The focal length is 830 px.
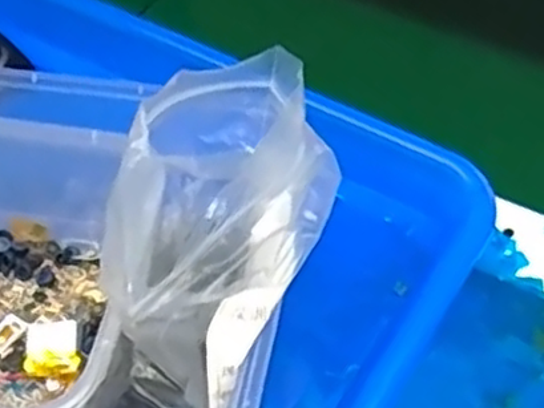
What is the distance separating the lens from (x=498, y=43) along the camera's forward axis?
6.378ft

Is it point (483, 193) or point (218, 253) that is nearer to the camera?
point (218, 253)

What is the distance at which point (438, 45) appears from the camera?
2.042 meters

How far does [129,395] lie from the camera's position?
0.272 meters

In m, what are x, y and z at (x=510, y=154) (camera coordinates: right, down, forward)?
(0.574, -0.119, 1.964)

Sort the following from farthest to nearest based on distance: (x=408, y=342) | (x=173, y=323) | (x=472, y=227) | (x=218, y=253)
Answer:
(x=472, y=227)
(x=408, y=342)
(x=173, y=323)
(x=218, y=253)

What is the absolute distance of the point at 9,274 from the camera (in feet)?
1.087

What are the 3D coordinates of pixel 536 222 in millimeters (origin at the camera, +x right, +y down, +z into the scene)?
(116, 8, 357)

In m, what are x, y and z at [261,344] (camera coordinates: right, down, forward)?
(-0.003, 0.042, 0.250)

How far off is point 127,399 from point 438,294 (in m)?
0.117

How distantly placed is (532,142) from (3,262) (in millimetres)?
1767

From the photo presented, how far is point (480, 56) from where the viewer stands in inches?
76.93

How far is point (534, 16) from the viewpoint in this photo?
189.2cm

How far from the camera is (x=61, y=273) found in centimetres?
33.2

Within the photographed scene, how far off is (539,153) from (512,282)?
1.677m

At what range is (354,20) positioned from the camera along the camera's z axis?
1.932m

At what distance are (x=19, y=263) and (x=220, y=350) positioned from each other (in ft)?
0.396

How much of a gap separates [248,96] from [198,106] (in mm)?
17

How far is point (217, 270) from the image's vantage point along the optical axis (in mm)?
241

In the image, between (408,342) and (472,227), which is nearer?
(408,342)

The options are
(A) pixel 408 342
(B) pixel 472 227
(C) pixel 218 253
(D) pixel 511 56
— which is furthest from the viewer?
(D) pixel 511 56
